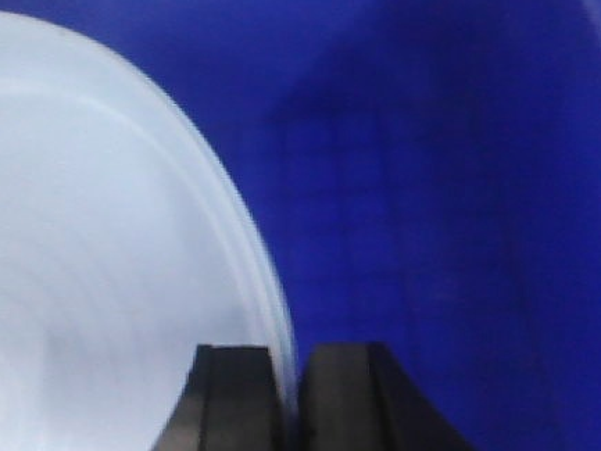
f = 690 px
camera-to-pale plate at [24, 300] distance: 153 millimeters
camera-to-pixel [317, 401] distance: 97 millimeters
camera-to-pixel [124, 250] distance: 146 millimeters
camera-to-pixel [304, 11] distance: 383 millimeters
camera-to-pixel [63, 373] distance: 152 millimeters
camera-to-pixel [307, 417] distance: 96 millimeters
